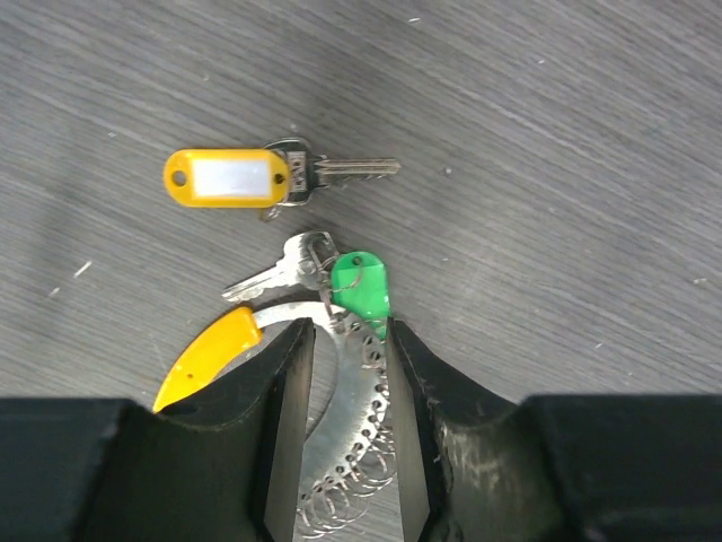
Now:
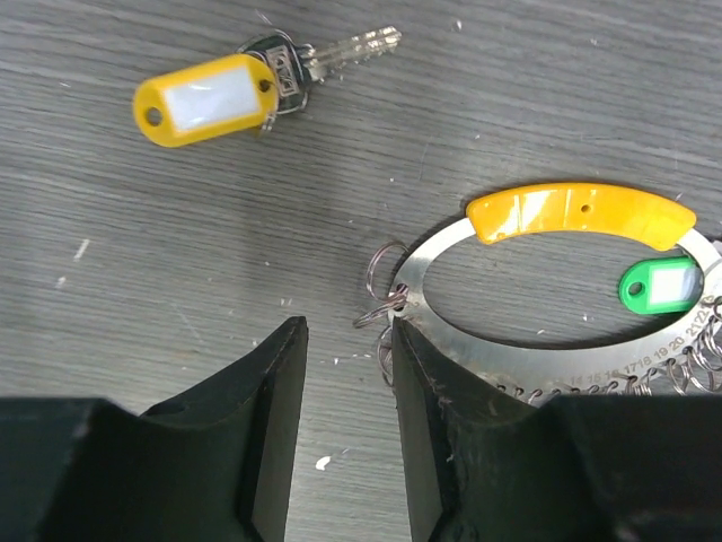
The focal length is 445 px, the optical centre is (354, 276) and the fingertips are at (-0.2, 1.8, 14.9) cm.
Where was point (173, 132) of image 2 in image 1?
[192, 195]
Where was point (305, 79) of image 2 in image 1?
[313, 182]
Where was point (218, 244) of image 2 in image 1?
[205, 293]
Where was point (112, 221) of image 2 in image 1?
[117, 252]
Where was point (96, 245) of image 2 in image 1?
[97, 268]
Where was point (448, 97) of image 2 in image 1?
[428, 223]
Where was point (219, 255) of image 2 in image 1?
[203, 303]
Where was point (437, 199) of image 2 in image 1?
[400, 300]
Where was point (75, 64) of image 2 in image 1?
[125, 121]
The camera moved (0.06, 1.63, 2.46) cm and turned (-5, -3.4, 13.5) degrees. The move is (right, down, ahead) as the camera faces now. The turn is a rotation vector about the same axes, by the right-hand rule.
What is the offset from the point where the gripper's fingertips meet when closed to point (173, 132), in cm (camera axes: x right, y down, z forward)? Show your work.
In image 1: (192, 195)
Lens distortion: small
Corrected for the turn = (192, 195) rotated by (5, 3.4, -13.5) degrees = (200, 194)
Shift in y = 194 - 132 = 62 px
Pixels from centre = 194 - 276 = -82 px
Depth = (focal length * move down - pixels from centre * move ahead) / shift = (445 * 1.63 - (-82) * 2.46) / 62 = (725.35 - (-201.72)) / 62 = 927.07 / 62 = 15.0 cm
Right of the camera = (x - centre x) * depth / focal length = (173 - 354) * 15.0 / 445 = -6.1 cm
Down from the camera = (y - centre y) * depth / focal length = (132 - 276) * 15.0 / 445 = -4.9 cm
From the fingertips = (right, down, depth) - fingertips = (-6.1, -4.9, 15.0) - (-0.2, 1.8, 14.9) = (-5.9, -6.7, 0.1) cm
Between the fingers? no
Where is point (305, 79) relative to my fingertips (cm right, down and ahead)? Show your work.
In image 1: (313, 182)
Lens distortion: small
Corrected for the turn = (313, 182) rotated by (5, 3.4, -13.5) degrees = (313, 151)
Shift in y = 151 - 79 = 72 px
Pixels from centre = 151 - 276 = -125 px
Depth = (focal length * move down - pixels from centre * move ahead) / shift = (445 * 1.63 - (-125) * 2.46) / 72 = (725.35 - (-307.5)) / 72 = 1032.85 / 72 = 14.3 cm
Right of the camera = (x - centre x) * depth / focal length = (305 - 354) * 14.3 / 445 = -1.6 cm
Down from the camera = (y - centre y) * depth / focal length = (79 - 276) * 14.3 / 445 = -6.3 cm
From the fingertips = (right, down, depth) - fingertips = (-1.6, -6.3, 14.3) - (-0.2, 1.8, 14.9) = (-1.4, -8.1, -0.6) cm
Between the fingers? no
